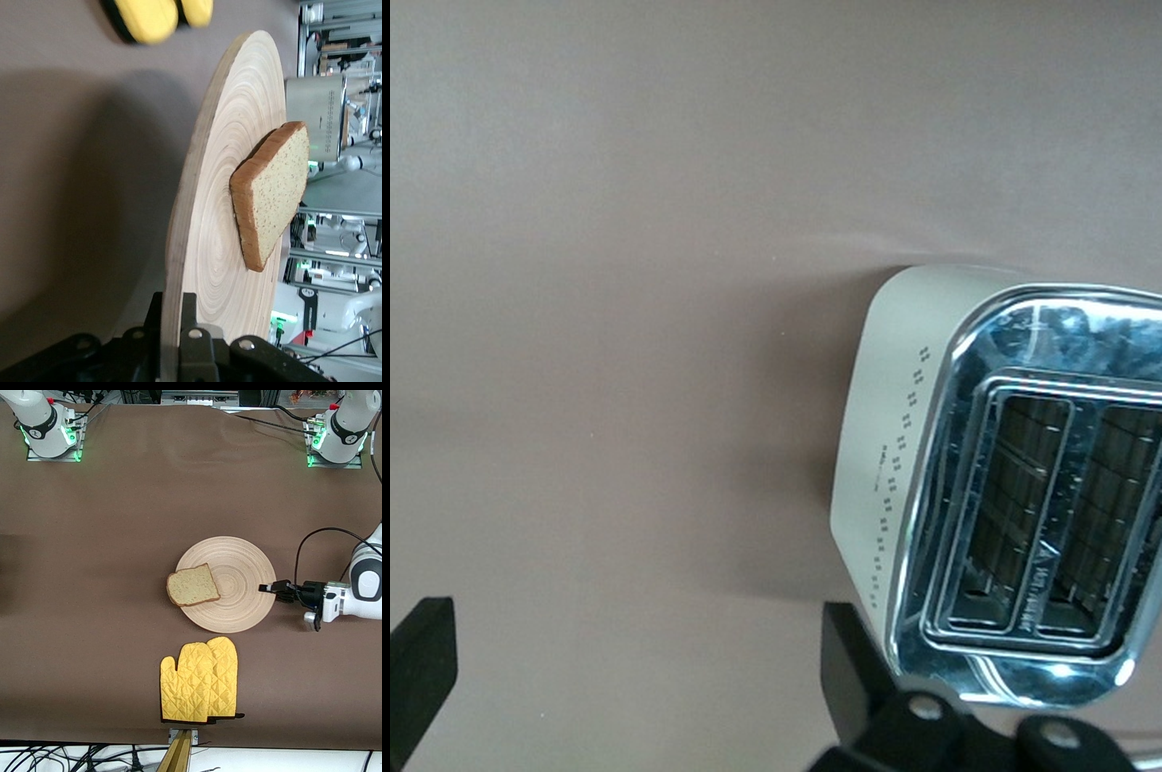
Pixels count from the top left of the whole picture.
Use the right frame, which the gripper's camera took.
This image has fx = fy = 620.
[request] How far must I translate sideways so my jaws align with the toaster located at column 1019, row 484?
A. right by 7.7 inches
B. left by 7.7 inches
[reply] A
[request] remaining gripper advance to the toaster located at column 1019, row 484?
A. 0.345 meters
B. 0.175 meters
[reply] B
